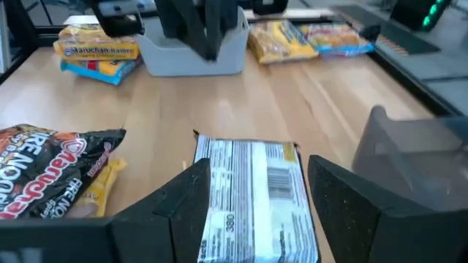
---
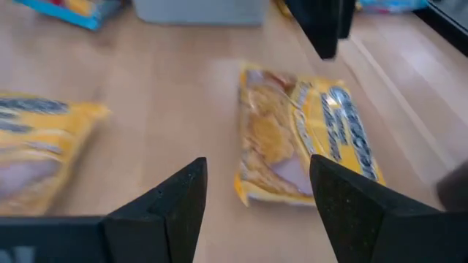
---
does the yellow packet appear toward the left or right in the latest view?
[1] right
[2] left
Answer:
[2] left
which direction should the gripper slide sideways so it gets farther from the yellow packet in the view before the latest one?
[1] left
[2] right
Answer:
[2] right
